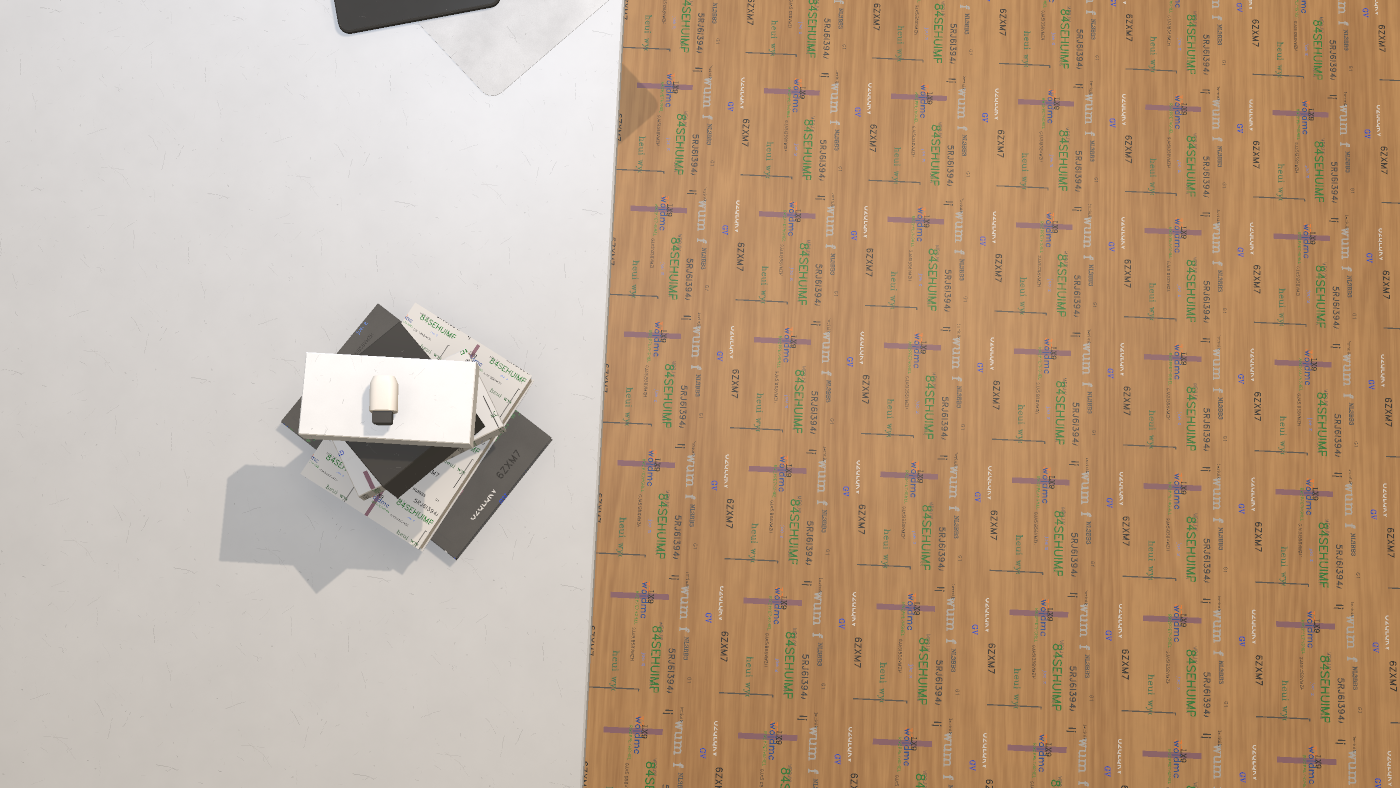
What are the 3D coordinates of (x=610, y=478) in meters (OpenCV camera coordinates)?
(-0.119, 0.112, 2.560)

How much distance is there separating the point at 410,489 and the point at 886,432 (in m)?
0.971

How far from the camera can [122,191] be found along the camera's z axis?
183.5cm

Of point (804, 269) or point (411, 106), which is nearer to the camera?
point (411, 106)

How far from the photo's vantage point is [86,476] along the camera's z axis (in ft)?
5.867

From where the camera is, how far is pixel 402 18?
1.856 meters

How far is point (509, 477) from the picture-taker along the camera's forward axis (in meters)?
1.775

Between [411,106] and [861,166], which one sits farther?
[861,166]

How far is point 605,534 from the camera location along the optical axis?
100.29 inches

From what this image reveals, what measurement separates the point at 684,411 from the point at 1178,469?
663mm

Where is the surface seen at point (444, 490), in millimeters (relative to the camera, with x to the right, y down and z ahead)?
(-232, 88, 1747)

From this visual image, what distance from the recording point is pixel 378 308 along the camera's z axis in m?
1.802

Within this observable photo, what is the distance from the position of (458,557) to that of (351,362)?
244mm

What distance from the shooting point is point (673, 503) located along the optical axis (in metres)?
2.555

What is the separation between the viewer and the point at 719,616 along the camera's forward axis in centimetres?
252.9

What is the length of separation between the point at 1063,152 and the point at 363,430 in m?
1.339

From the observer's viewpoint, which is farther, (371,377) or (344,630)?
(344,630)

